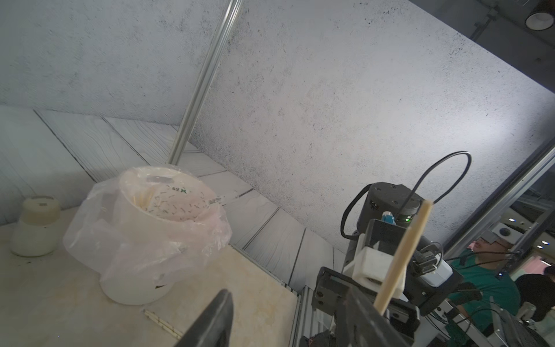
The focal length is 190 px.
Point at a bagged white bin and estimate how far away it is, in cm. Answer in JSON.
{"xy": [149, 229], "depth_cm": 33.4}
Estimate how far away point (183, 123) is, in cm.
73.3
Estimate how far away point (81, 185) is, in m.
0.523
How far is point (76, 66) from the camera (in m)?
0.401
